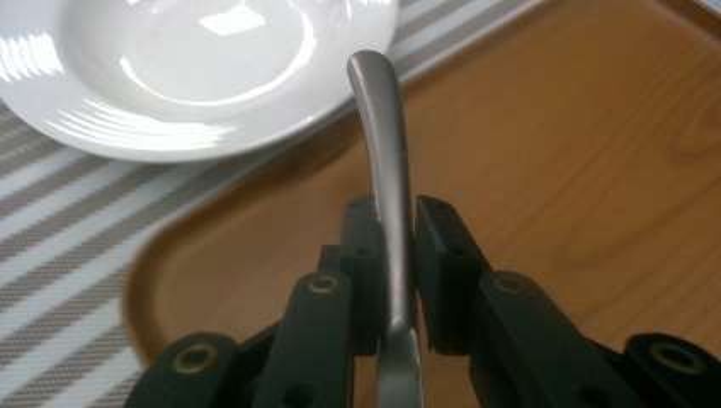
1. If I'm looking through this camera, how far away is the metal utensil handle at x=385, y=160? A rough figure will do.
4 inches.
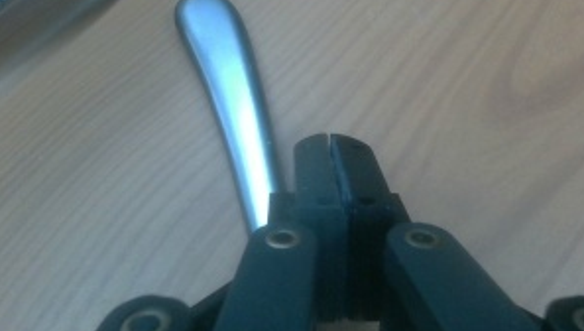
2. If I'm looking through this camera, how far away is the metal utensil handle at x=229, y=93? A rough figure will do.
5 inches.
